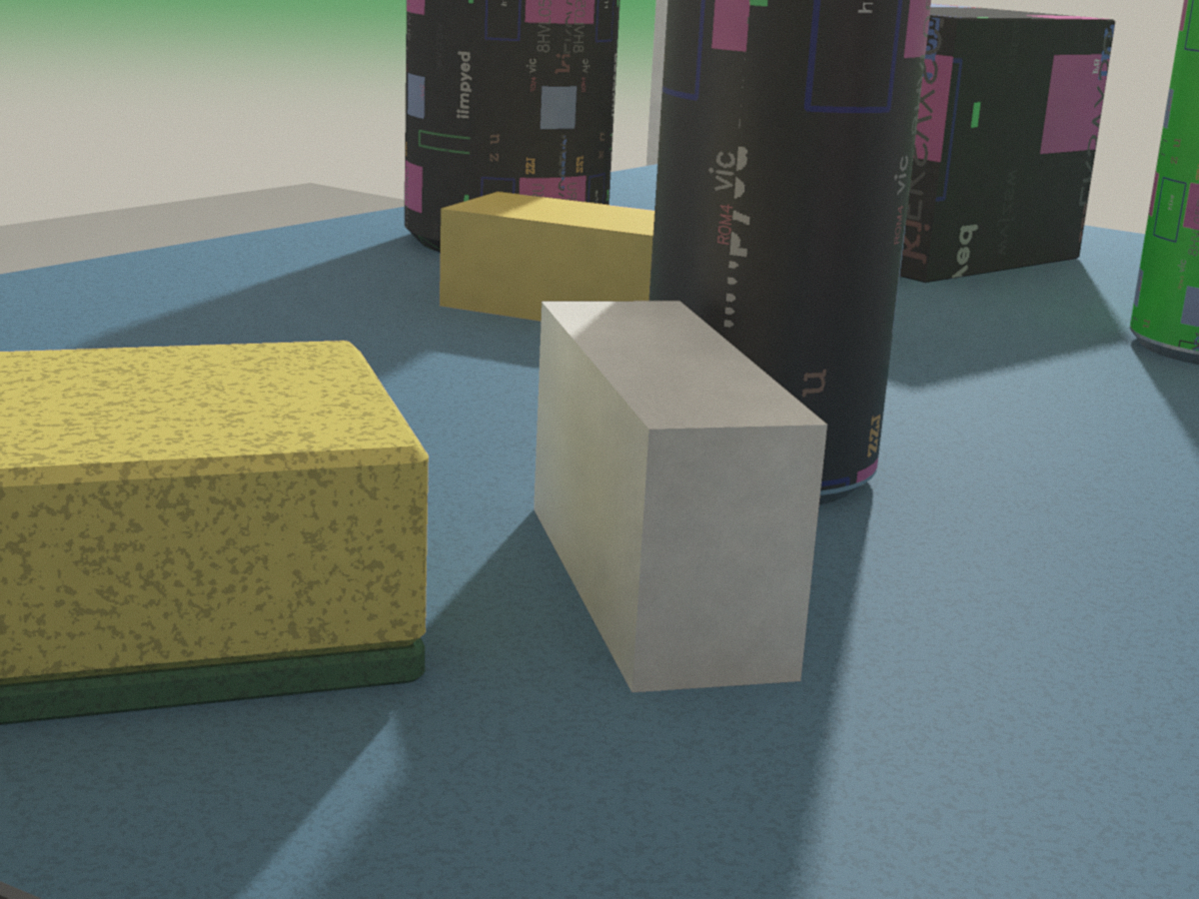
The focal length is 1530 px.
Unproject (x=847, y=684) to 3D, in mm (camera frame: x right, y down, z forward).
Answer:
(40, 38, 248)

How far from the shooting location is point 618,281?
45.3 centimetres

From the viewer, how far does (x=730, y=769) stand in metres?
0.221

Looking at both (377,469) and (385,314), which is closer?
(377,469)

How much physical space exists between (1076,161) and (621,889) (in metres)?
0.464

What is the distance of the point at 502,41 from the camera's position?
51.8 cm

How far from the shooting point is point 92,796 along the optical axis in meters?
0.206

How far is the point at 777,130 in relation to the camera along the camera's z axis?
29.5 centimetres

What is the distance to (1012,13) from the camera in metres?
0.579

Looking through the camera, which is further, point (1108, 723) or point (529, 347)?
point (529, 347)

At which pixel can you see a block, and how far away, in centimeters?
[676,493], 23.2 centimeters

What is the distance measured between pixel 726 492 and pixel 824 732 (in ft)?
0.129

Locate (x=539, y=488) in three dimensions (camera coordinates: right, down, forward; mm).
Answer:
(-12, 8, 310)

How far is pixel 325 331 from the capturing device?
1.453ft

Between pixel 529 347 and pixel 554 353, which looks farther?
pixel 529 347

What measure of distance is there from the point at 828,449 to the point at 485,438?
0.084 meters

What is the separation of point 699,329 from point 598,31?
0.274 meters

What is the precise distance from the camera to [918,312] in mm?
505
